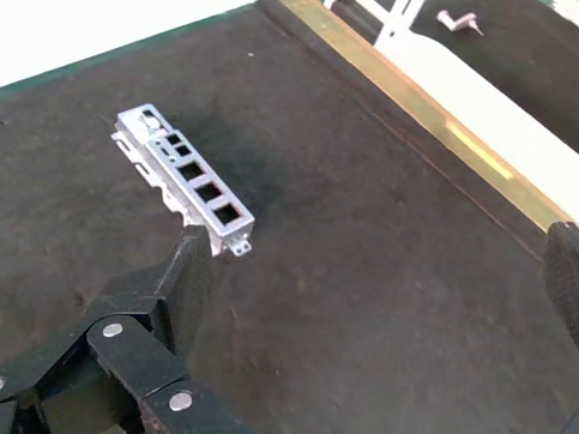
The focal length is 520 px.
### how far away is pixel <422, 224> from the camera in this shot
Around 0.409 m

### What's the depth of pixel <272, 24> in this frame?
Around 0.499 m

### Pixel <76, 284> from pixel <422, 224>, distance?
Around 0.249 m

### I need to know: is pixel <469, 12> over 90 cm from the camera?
Yes

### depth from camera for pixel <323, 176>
Around 0.413 m

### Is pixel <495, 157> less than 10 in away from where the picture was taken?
No

